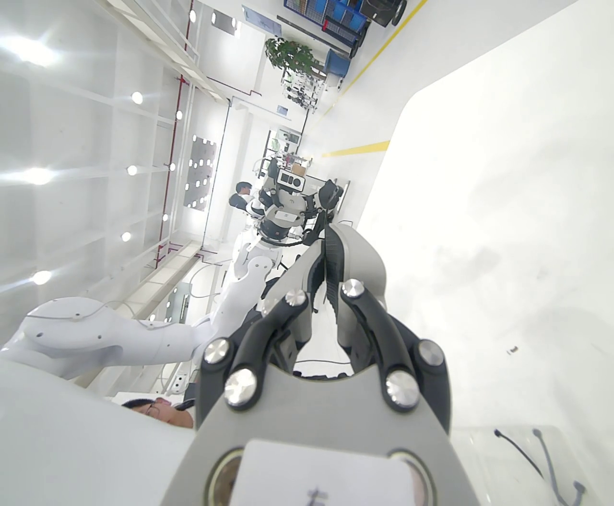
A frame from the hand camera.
1. whats closer to the camera the spot at (367, 391) or the spot at (124, 293)
Answer in a sentence.
Measured from the camera, the closer of the spot at (367, 391) and the spot at (124, 293) is the spot at (367, 391).
2. Find out if the spot at (168, 148) is farther than 9.4 m from the camera
True or false?
false
3. I'd like to know which is nearer the camera: the spot at (244, 93) or the spot at (539, 282). Answer in a sentence.
Of the two, the spot at (244, 93) and the spot at (539, 282), the one nearest the camera is the spot at (539, 282).
4. Q: distance between the spot at (168, 148) and the spot at (244, 93)? (in m) Answer in a sentence.
distance from the spot at (168, 148) to the spot at (244, 93) is roughly 2.65 m
5. Tell me the distance between the spot at (124, 293) and the spot at (539, 282). (in m) Answer in a sentence.
The estimated distance from the spot at (539, 282) to the spot at (124, 293) is 7.90 m.
6. how far is the spot at (260, 346) from the spot at (137, 266) in real life
(in m) Answer in a sentence.
The actual distance between the spot at (137, 266) and the spot at (260, 346) is close to 7.81 m.
